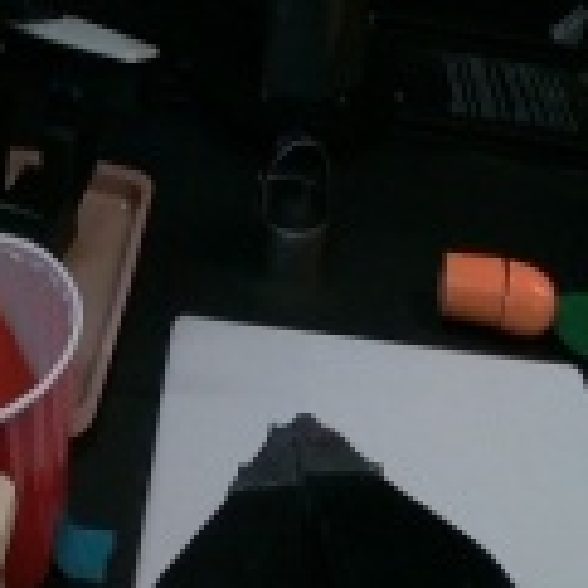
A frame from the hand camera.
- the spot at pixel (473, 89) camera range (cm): 73.5
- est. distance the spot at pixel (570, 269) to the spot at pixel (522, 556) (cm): 22.4
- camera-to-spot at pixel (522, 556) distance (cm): 38.8
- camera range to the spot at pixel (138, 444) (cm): 40.9
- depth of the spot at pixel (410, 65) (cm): 74.8
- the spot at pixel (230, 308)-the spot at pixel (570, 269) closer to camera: spot at pixel (230, 308)
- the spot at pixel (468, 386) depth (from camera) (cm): 46.2
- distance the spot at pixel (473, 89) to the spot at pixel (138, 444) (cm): 46.6
